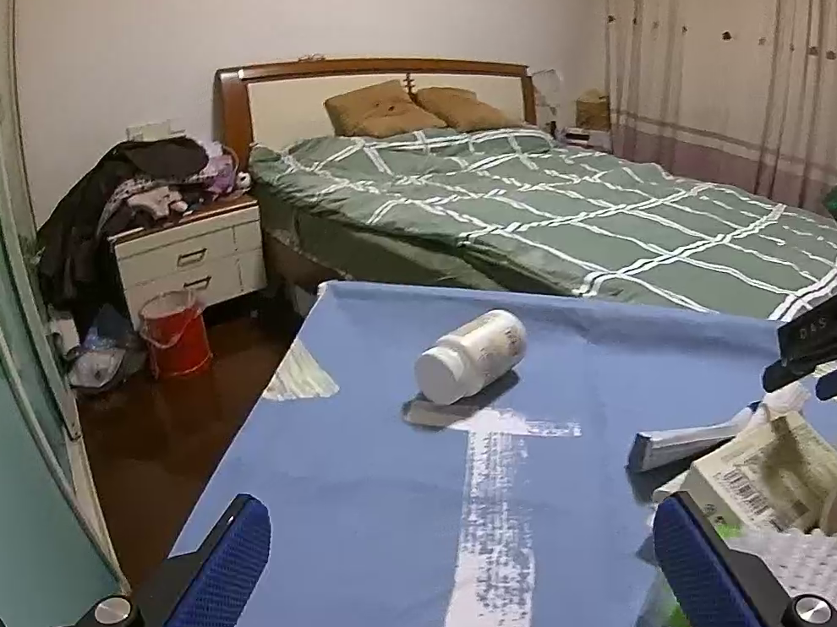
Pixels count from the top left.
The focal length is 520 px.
Input: Which is less likely to get stuck when fed through a small hole, the white pill bottle at (471, 355) or the red bucket at (171, 317)? Answer in JSON.
Output: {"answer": "the white pill bottle"}
Input: Would making a life-size cutout of the red bucket at (171, 317) as large as the white pill bottle at (471, 355) really is require scaling it up? Answer in JSON.
Output: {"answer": "no"}
